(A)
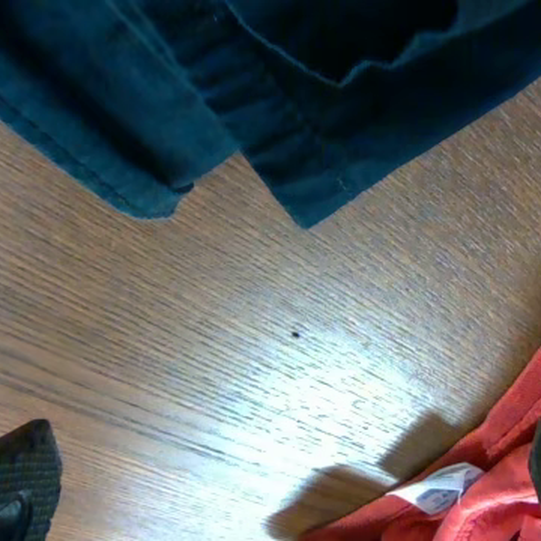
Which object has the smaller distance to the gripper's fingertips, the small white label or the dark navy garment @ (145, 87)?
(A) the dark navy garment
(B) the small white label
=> A
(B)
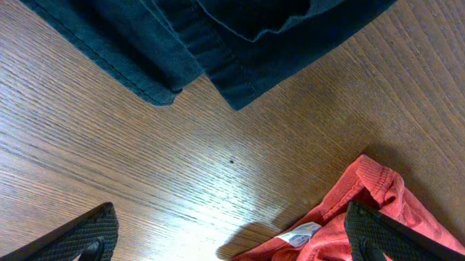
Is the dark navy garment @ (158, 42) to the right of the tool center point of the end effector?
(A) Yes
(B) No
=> B
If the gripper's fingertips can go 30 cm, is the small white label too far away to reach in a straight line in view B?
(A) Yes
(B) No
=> B
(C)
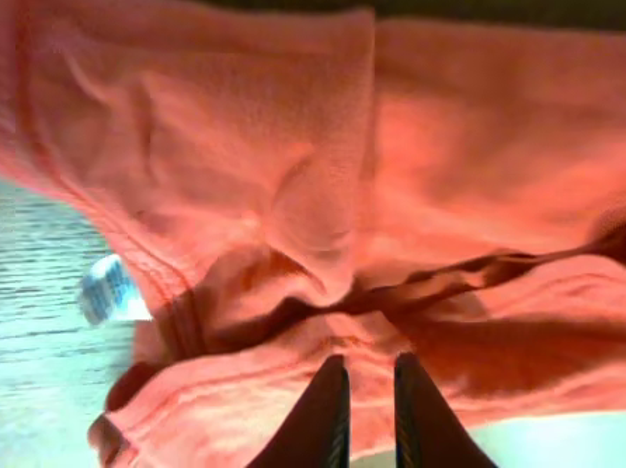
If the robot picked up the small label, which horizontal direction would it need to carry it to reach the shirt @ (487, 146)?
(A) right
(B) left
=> A
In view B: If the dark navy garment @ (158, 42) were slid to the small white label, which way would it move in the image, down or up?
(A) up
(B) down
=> B
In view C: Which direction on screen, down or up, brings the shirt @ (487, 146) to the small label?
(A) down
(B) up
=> A
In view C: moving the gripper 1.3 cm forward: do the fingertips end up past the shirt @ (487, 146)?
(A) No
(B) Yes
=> A
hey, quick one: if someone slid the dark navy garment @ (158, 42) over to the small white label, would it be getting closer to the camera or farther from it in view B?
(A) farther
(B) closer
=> A
